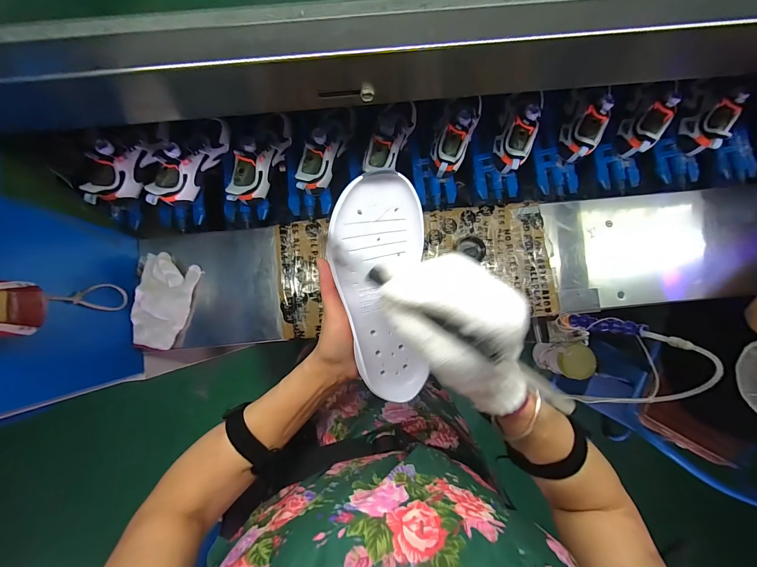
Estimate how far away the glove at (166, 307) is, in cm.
62.8
